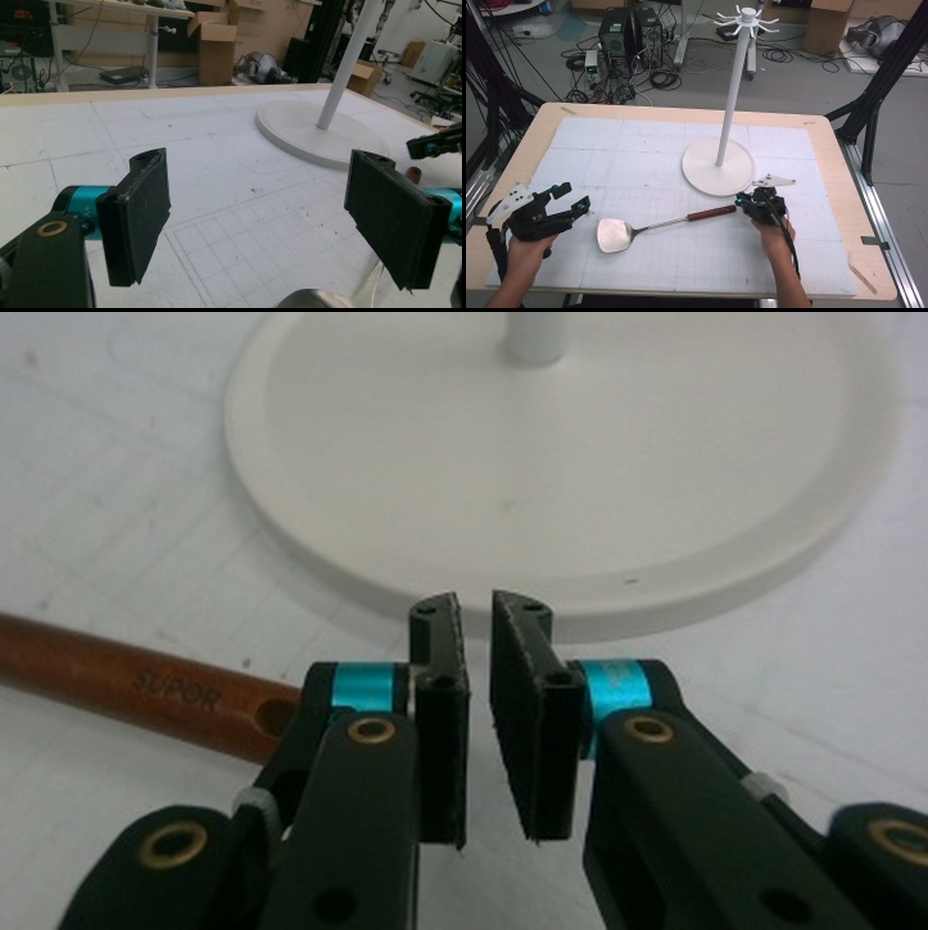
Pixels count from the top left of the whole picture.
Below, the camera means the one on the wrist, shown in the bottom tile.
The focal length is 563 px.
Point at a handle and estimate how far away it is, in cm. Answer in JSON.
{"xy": [91, 675], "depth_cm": 12.7}
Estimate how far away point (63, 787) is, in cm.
13.1
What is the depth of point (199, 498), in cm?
17.9
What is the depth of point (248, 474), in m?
0.164
